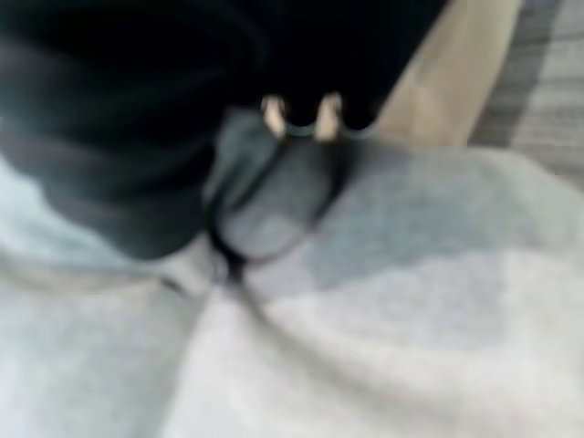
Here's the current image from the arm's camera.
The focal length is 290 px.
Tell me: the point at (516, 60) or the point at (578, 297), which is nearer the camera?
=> The point at (578, 297), I think.
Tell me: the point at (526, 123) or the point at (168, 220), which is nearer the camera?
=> The point at (168, 220), I think.
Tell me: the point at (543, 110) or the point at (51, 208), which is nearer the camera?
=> The point at (51, 208), I think.
